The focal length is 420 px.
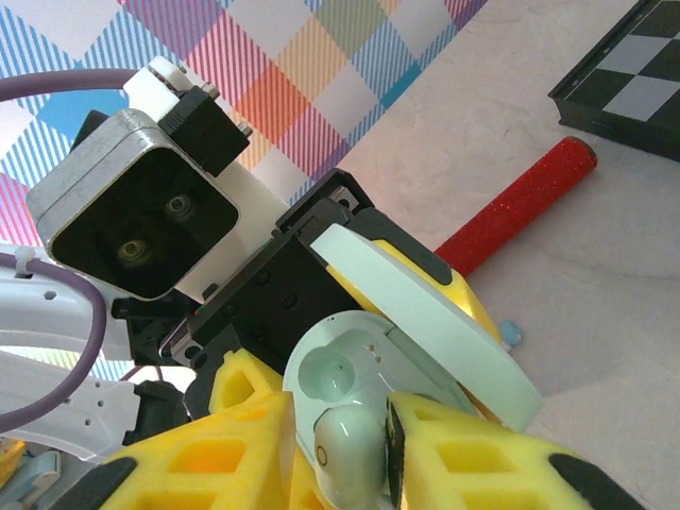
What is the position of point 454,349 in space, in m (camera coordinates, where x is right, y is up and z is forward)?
(0.022, -0.017, 0.075)

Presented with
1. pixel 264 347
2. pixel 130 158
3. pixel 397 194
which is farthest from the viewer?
pixel 397 194

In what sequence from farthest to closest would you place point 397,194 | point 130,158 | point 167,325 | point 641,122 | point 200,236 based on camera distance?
point 397,194, point 641,122, point 167,325, point 200,236, point 130,158

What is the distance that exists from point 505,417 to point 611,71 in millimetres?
424

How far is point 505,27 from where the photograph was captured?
56.9 cm

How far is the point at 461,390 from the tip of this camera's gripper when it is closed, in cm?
2.8

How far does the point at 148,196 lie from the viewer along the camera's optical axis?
0.352 feet

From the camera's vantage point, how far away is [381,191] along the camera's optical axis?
1.842 feet

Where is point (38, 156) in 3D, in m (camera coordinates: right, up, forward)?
(-0.388, 0.131, 0.542)

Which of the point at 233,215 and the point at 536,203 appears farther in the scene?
the point at 536,203

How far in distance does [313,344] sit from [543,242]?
1.093ft

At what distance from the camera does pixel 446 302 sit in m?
0.082

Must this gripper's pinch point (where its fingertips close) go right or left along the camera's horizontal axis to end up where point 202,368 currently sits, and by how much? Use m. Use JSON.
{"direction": "left", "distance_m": 0.045}

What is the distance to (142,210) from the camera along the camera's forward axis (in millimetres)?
109

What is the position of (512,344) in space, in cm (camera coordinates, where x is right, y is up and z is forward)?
(14.9, -7.4, 34.9)

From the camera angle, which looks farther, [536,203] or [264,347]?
[536,203]

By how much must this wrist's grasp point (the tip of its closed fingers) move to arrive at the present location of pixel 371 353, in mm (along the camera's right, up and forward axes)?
(8, 9, 19)

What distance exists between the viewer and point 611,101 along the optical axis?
36.2 centimetres

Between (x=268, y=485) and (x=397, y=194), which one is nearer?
(x=268, y=485)

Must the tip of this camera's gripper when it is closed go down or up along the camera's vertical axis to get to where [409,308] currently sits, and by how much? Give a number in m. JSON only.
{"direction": "up", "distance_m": 0.025}

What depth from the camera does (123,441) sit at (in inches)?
14.69

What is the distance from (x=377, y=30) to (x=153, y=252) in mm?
640

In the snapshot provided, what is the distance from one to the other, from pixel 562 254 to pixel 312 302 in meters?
0.295

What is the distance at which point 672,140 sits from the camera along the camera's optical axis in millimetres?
327

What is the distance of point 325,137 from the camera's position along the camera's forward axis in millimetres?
696

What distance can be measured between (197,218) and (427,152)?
18.44 inches

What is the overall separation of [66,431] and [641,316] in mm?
467
